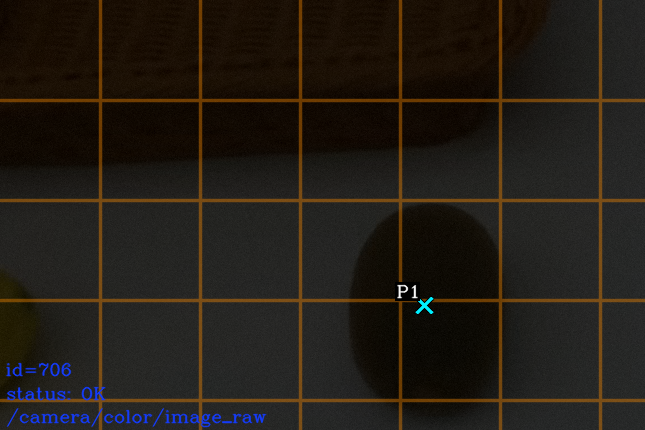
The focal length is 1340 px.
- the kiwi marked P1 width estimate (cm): 5.2
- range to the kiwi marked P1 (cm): 44.3
